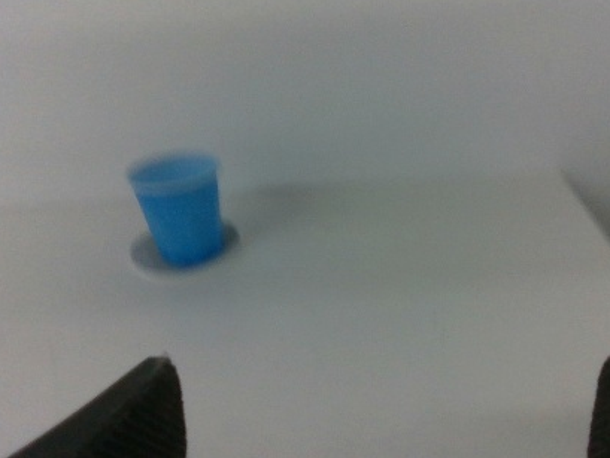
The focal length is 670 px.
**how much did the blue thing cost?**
i can't tell what it cost from a photo.

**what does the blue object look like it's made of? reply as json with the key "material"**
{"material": "plastic"}

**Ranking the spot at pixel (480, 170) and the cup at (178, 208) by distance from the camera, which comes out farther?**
the spot at pixel (480, 170)

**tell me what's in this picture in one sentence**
a blurry view of a blue cup sitting on a greyish round base on a pale surface, with dark gripper fingers at the bottom corners.

